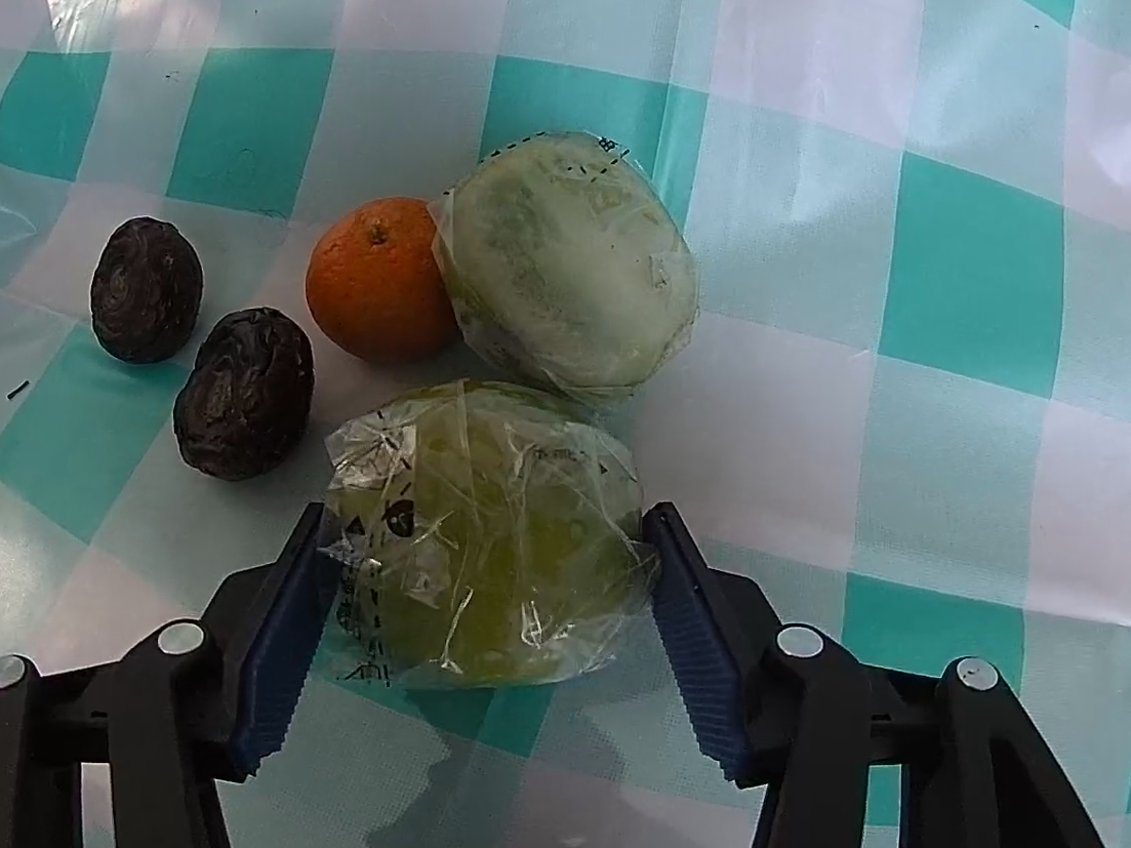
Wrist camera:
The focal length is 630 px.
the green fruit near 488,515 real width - 2 inches
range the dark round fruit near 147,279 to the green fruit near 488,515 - 5 inches
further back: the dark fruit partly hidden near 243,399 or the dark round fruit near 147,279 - The dark round fruit
